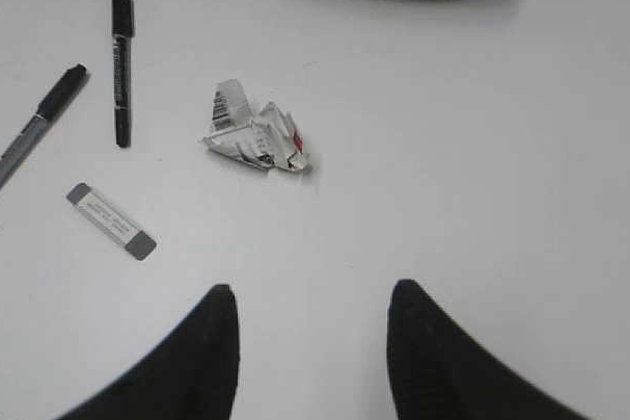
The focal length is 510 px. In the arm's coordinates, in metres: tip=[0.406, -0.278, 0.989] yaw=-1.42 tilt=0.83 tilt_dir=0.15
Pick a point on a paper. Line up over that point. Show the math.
Paper: at (265, 141)
Spot straight below the gripper: (310, 390)
Offset right in the picture ≈ -0.028 m
Offset up in the picture ≈ 0.152 m
Picture right, in the arm's axes = (cos(yaw), sin(yaw)) = (cos(-1.42), sin(-1.42)) = (0.150, -0.989)
Picture up, in the arm's axes = (-sin(yaw), cos(yaw)) = (0.989, 0.150)
Move = offset right · picture right + offset up · picture up = -0.028 · (0.150, -0.989) + 0.152 · (0.989, 0.150) = (0.146, 0.050) m
Goal = tip + move = (0.406, -0.278) + (0.146, 0.050) = (0.552, -0.228) m
Length of the move = √(0.146² + 0.050²) = 0.154 m
Lined up already (within 0.02 m)? 0.154 ≥ 0.02, so no
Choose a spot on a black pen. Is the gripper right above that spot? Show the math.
Black pen: at (122, 9)
Spot straight below the gripper: (310, 390)
Offset right in the picture ≈ -0.136 m
Offset up in the picture ≈ 0.269 m
Picture right, in the arm's axes = (cos(yaw), sin(yaw)) = (cos(-1.42), sin(-1.42)) = (0.150, -0.989)
Picture up, in the arm's axes = (-sin(yaw), cos(yaw)) = (0.989, 0.150)
Move = offset right · picture right + offset up · picture up = -0.136 · (0.150, -0.989) + 0.269 · (0.989, 0.150) = (0.246, 0.175) m
Goal = tip + move = (0.406, -0.278) + (0.246, 0.175) = (0.652, -0.103) m
Length of the move = √(0.246² + 0.175²) = 0.302 m
Lined up (within 0.02 m)? 0.302 ≥ 0.02, so no
